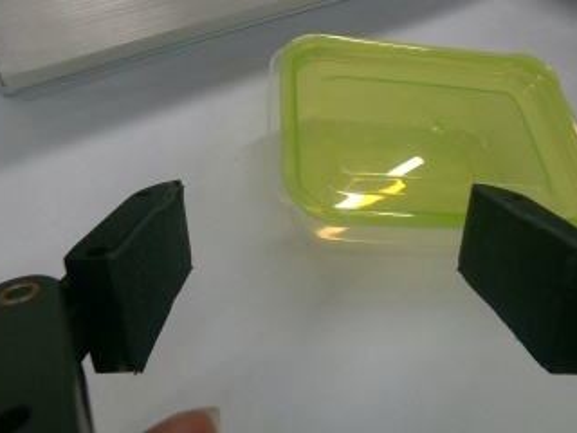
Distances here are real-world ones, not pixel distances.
Distance (the spot at pixel <49, 42>, the spot at pixel <247, 161>): 13.2 centimeters.
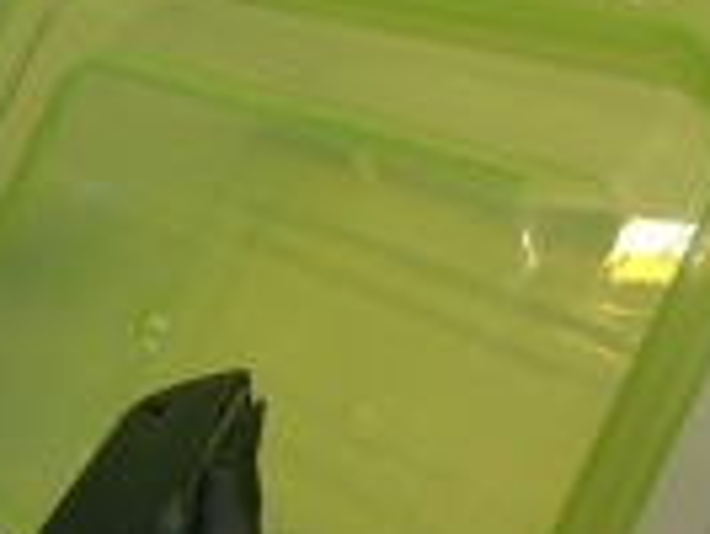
Distance (the spot at pixel <509, 104>, the spot at pixel <456, 258>): 2.6 centimeters.
